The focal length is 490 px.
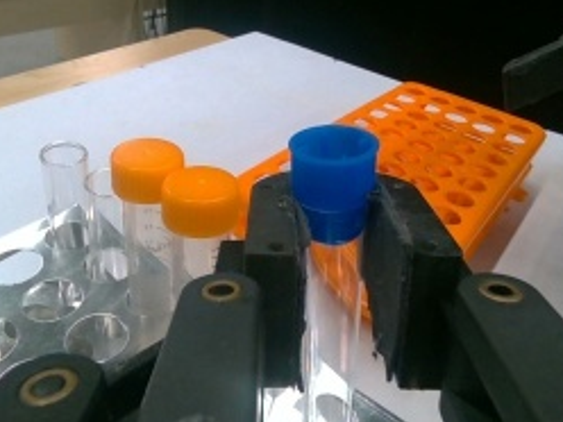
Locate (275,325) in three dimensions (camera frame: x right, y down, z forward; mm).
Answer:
(-1, 18, 77)

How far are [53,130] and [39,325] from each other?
0.281 metres

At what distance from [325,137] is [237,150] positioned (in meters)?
0.306

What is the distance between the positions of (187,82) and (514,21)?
78.1 centimetres

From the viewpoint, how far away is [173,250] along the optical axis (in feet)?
0.442

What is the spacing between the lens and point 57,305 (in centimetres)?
16.0

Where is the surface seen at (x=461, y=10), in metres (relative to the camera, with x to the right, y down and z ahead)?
(0.382, -0.425, 1.036)

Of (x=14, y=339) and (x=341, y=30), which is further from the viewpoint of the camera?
(x=341, y=30)

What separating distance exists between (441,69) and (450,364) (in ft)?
3.738

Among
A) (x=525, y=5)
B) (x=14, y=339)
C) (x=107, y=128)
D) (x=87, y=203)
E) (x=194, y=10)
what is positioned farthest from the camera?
(x=194, y=10)

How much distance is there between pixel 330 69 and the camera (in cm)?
56.5

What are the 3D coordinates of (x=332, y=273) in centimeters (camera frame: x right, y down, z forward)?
(1.0, 1.2, 9.8)

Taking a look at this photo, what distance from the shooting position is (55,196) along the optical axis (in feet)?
0.548

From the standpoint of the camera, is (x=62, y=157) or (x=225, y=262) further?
(x=62, y=157)

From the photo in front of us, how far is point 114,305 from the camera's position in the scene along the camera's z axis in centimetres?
16.3

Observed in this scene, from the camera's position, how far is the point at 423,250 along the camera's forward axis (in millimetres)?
74

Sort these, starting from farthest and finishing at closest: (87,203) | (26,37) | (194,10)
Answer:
1. (26,37)
2. (194,10)
3. (87,203)

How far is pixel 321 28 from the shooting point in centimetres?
129.4

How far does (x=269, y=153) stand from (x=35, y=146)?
0.180 m

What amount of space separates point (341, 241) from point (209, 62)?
0.492 metres

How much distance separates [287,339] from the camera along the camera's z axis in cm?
7.7

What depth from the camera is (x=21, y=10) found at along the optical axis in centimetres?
151.4

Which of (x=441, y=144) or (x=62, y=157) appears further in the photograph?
(x=441, y=144)
